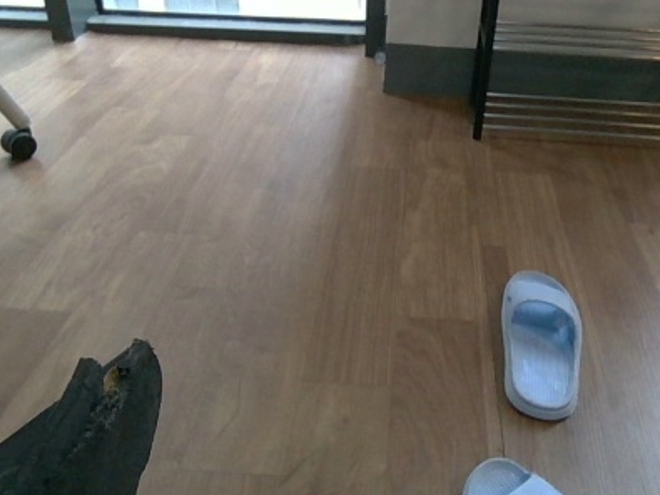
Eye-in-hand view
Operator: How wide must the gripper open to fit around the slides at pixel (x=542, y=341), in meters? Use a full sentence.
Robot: The estimated width of the slides at pixel (x=542, y=341) is 0.089 meters.
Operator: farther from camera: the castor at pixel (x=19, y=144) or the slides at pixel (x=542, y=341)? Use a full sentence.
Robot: As for the castor at pixel (x=19, y=144) and the slides at pixel (x=542, y=341), the farther away is the castor.
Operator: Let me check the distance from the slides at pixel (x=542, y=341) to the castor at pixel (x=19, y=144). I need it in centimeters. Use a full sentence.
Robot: A string stretched from the slides at pixel (x=542, y=341) to the castor at pixel (x=19, y=144) would measure 99.6 centimeters.
